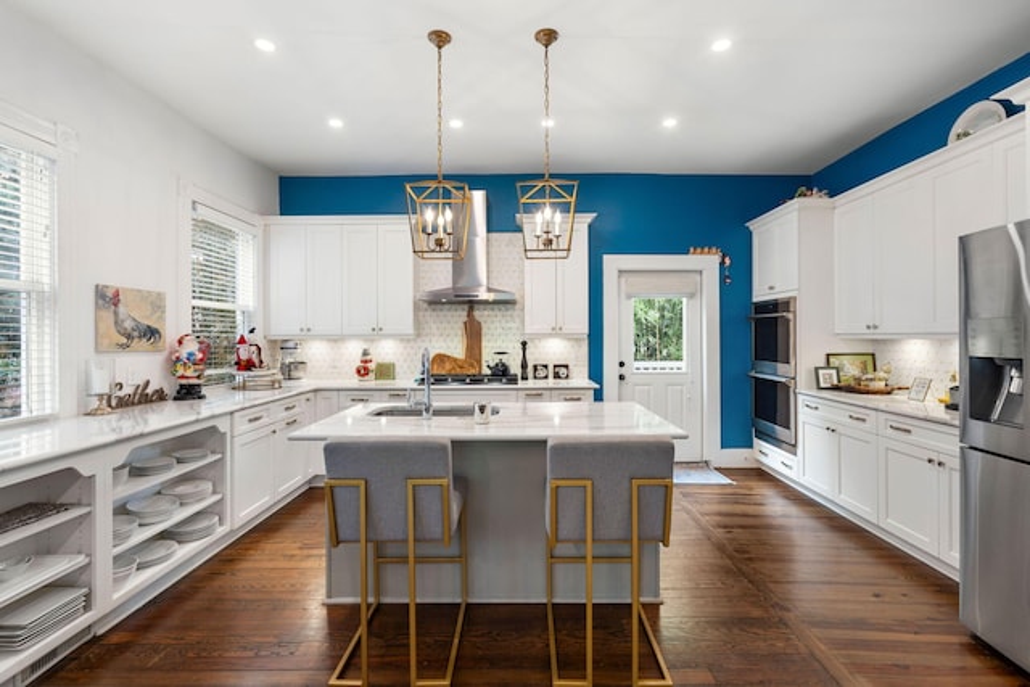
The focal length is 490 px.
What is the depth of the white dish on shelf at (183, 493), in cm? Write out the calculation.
Endpoints: (160, 492), (213, 483)
Real size ≈ 32.8 cm
Size in the image = √((213 - 160)² + (492 - 483)²) = 54 px
Distance from the camera = focal length × real size / size in the image = 490 × 32.8 / 54 = 297.6 cm
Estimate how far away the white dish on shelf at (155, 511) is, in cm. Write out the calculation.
Endpoints: (128, 514), (178, 502)
Real size ≈ 28.7 cm
Size in the image = √((178 - 128)² + (514 - 502)²) = 51 px
Distance from the camera = focal length × real size / size in the image = 490 × 28.7 / 51 = 275.7 cm
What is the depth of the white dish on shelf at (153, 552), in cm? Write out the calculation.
Endpoints: (135, 559), (177, 545)
Real size ≈ 24.3 cm
Size in the image = √((177 - 135)² + (559 - 545)²) = 44 px
Distance from the camera = focal length × real size / size in the image = 490 × 24.3 / 44 = 270.6 cm
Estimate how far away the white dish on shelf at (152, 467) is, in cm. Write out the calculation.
Endpoints: (128, 470), (175, 462)
Real size ≈ 26.8 cm
Size in the image = √((175 - 128)² + (470 - 462)²) = 48 px
Distance from the camera = focal length × real size / size in the image = 490 × 26.8 / 48 = 273.6 cm
